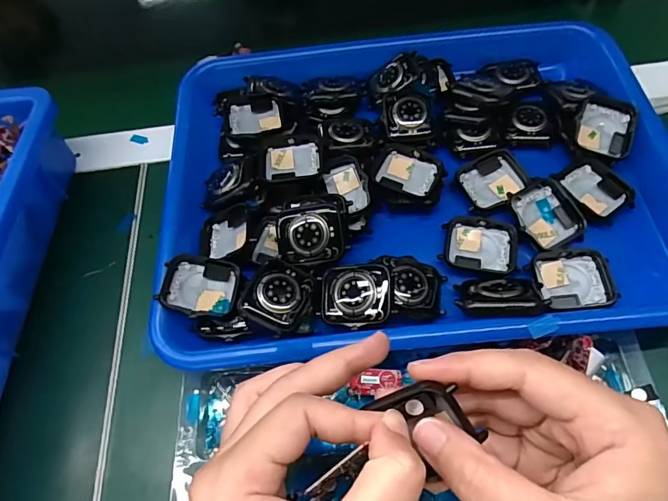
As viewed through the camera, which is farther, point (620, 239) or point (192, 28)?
point (192, 28)

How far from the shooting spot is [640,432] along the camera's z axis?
0.154m

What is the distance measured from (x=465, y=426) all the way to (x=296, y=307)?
11.6cm

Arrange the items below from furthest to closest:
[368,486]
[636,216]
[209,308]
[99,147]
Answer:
[99,147], [636,216], [209,308], [368,486]

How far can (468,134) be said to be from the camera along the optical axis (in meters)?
0.325

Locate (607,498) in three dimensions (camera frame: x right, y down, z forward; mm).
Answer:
(91, 83, 153)

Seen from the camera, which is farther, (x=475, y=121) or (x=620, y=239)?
(x=475, y=121)

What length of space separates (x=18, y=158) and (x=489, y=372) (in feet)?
0.997

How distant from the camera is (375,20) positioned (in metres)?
1.090

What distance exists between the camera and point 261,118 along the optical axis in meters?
0.332

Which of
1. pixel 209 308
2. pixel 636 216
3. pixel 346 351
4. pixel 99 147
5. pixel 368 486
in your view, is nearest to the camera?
pixel 368 486

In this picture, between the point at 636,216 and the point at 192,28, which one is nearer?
the point at 636,216

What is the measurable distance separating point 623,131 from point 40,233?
40.4 cm

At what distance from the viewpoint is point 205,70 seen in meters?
0.349

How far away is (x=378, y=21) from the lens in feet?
3.583

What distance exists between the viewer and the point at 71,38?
1339mm

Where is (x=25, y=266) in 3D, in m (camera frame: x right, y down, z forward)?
(-0.203, 0.011, 0.303)

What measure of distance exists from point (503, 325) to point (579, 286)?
66 mm

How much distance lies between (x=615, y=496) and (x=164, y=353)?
0.688 feet

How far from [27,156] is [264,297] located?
188mm

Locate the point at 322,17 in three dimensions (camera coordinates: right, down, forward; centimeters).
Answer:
(-2.8, -55.1, 108.9)

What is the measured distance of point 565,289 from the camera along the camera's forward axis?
0.273 metres

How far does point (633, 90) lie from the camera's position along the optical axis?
32.4cm
